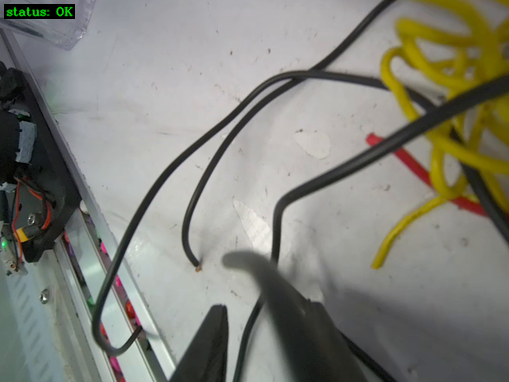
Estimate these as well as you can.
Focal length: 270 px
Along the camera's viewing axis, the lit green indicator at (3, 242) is 21.8cm out.
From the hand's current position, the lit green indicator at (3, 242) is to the left.
